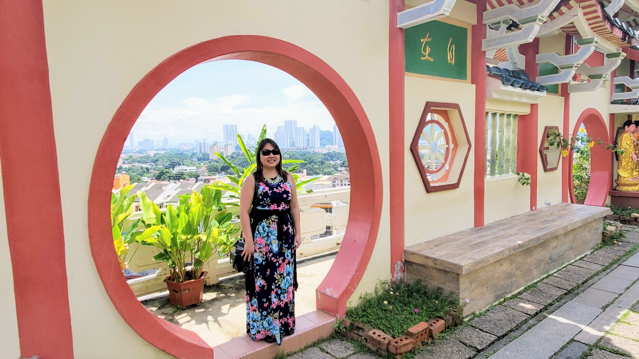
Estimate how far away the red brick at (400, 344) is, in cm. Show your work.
Edges: (387, 349), (414, 340)
Physical span ≈ 23.1 cm
Span in pixels = √((414 - 387)² + (349 - 340)²) = 28 px
Focal length ≈ 410 px
Depth = focal length × physical span / span in pixels = 410 × 23.1 / 28 = 338.2 cm
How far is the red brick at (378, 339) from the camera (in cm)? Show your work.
Edges: (367, 332), (387, 344)
Physical span ≈ 19.8 cm
Span in pixels = √((387 - 367)² + (344 - 332)²) = 23 px
Depth = focal length × physical span / span in pixels = 410 × 19.8 / 23 = 353.0 cm
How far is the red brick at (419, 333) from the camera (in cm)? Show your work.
Edges: (406, 335), (427, 323)
Physical span ≈ 20.7 cm
Span in pixels = √((427 - 406)² + (335 - 323)²) = 24 px
Depth = focal length × physical span / span in pixels = 410 × 20.7 / 24 = 353.6 cm
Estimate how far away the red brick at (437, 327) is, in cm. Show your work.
Edges: (433, 318), (433, 337)
Physical span ≈ 17.4 cm
Span in pixels = 337 - 318 = 19 px
Depth = focal length × physical span / span in pixels = 410 × 17.4 / 19 = 375.5 cm
